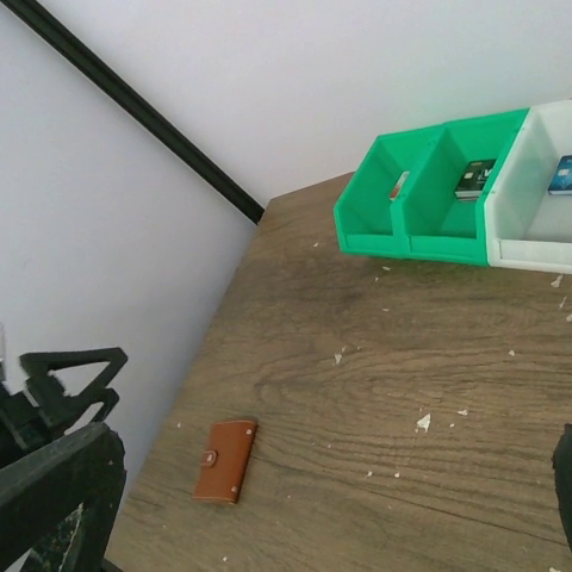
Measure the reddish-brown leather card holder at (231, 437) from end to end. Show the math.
True span: about 10.6 cm
Endpoints: (213, 502), (235, 419)
Apparent span = sqrt((235 - 213)^2 + (502 - 419)^2) = 86 px
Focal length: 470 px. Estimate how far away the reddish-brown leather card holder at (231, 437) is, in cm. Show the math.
Depth = focal length * true span / apparent span = 470 * 10.6 / 86 = 57.9 cm
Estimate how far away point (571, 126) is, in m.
0.500
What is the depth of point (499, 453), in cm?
40.9
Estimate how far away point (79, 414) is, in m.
0.361
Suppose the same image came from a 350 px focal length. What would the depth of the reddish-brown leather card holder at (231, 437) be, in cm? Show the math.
Depth = focal length * true span / apparent span = 350 * 10.6 / 86 = 43.1 cm
